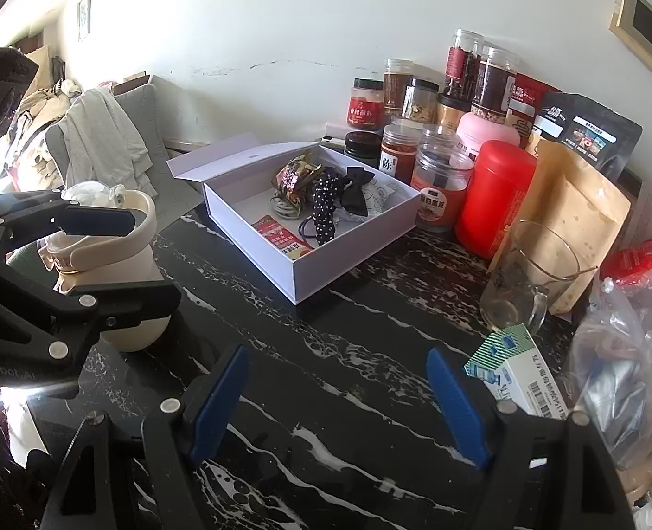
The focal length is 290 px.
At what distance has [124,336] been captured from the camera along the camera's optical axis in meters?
0.211

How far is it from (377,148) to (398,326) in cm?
31.5

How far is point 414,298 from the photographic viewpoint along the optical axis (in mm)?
311

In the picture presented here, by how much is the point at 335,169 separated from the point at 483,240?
27.5cm

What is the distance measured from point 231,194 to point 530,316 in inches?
16.65

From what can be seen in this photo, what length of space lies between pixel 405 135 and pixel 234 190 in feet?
0.907

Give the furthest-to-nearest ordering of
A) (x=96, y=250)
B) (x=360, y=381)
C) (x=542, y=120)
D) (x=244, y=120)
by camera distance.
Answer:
(x=244, y=120) → (x=542, y=120) → (x=360, y=381) → (x=96, y=250)

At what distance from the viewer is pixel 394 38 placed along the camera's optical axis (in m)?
0.431

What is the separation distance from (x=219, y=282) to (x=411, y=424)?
25.6cm

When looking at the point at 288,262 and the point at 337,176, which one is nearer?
the point at 288,262

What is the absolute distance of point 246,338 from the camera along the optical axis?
0.881ft

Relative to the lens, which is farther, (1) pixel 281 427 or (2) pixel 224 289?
(2) pixel 224 289

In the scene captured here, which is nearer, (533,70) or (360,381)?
(360,381)

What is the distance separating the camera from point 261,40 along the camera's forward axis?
1.837ft

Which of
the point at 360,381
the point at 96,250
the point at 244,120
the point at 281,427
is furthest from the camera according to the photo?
the point at 244,120

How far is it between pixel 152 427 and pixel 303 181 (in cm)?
36.2

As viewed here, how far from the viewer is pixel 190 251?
35.6 centimetres

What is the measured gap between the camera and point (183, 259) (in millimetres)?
345

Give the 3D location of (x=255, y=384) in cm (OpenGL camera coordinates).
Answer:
(-6.4, -10.7, -23.3)

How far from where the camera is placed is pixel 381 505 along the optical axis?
158 mm

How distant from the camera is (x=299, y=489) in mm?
168

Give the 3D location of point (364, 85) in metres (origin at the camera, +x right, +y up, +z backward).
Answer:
(0.072, 0.358, -0.483)

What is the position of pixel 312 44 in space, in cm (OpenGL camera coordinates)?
(-3.8, 51.3, -51.8)
